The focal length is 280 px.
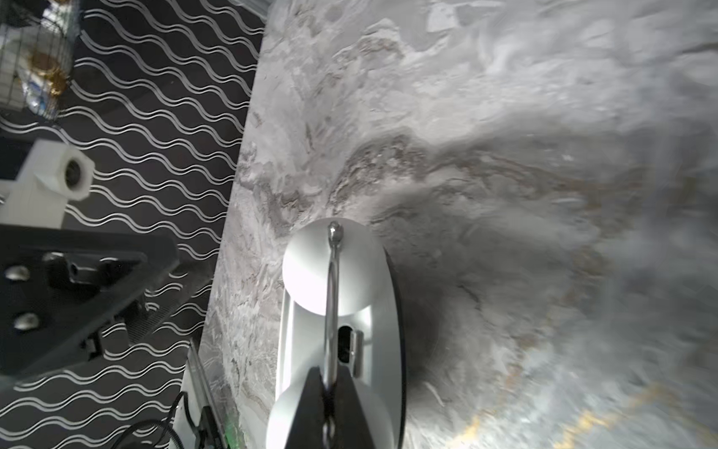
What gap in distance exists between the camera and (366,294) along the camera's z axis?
5.35 inches

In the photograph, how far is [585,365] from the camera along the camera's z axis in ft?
0.432

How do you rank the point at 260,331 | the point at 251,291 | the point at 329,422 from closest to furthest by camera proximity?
the point at 329,422, the point at 260,331, the point at 251,291

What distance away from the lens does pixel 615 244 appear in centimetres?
13.2

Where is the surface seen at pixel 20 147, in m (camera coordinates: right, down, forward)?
(-0.237, -0.050, 0.174)

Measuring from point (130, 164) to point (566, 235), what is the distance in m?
0.663

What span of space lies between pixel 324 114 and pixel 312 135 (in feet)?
0.096

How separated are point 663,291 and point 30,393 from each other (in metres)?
0.820

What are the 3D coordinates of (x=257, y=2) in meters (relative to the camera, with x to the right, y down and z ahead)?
(-0.225, -0.454, 0.599)

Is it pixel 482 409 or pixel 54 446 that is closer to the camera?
pixel 482 409

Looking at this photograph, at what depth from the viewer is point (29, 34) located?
0.319m

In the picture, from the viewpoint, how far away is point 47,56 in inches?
13.23

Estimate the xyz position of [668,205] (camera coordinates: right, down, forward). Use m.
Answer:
(0.120, -0.007, 0.123)

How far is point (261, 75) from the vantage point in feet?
1.780

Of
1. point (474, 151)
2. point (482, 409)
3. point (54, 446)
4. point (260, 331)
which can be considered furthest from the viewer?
point (54, 446)

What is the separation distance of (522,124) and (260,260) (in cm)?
35.0

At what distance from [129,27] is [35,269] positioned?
1.898 ft

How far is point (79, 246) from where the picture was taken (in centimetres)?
13.5

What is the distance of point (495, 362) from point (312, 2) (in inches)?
18.52

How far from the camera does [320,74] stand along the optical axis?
35.6 cm

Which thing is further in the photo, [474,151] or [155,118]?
[155,118]

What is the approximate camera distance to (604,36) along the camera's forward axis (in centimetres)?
14.6

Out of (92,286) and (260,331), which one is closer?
(92,286)
